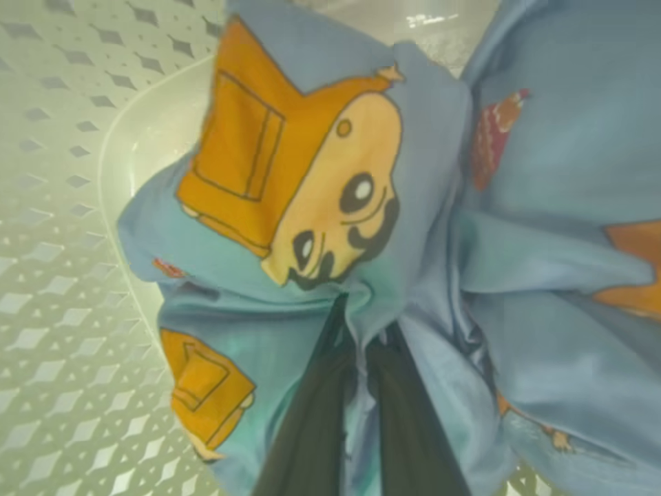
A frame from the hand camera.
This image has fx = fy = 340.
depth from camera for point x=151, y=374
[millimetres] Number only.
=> 191
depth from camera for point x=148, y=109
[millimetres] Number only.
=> 146
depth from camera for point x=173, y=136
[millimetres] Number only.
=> 164
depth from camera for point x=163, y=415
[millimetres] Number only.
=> 191
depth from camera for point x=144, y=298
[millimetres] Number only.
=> 193
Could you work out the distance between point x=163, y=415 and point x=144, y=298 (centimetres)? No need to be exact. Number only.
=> 6
